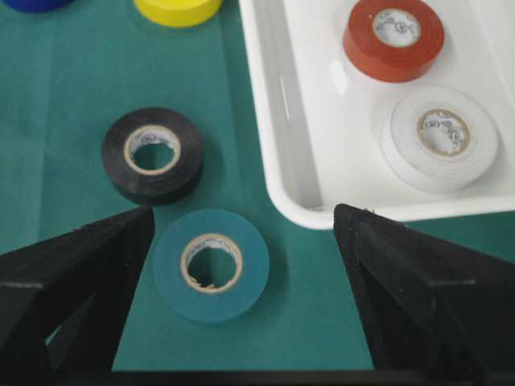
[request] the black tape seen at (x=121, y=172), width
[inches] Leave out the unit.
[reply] 2.6
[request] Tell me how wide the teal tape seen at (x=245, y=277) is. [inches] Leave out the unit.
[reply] 2.8
